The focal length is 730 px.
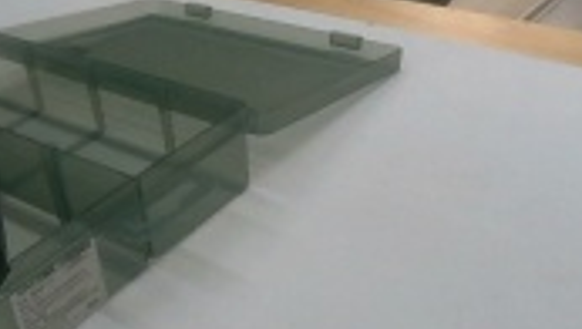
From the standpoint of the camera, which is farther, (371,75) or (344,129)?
(371,75)

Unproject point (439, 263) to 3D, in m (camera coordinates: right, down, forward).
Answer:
(0.056, 0.037, 0.275)

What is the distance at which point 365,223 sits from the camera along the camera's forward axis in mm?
301

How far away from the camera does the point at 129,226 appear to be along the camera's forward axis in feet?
0.87

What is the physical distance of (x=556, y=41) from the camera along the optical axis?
1.585 feet

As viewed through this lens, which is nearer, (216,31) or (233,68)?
(233,68)

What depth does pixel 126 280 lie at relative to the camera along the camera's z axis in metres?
0.27

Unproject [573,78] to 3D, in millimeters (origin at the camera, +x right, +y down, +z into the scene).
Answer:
(155, -47, 395)

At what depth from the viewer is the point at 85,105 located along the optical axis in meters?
0.38

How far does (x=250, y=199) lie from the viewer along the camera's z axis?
0.32m

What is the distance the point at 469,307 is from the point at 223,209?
0.11 m

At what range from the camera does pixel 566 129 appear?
349mm

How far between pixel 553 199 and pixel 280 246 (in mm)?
115

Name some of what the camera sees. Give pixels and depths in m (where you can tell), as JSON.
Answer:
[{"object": "white label", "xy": [55, 297], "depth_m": 0.245}, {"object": "box", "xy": [1, 149]}]

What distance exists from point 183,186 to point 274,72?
15.5cm

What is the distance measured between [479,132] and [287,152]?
9.4 cm

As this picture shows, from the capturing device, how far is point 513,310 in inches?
9.85

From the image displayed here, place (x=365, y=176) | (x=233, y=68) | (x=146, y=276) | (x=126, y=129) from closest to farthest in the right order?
(x=146, y=276)
(x=365, y=176)
(x=126, y=129)
(x=233, y=68)
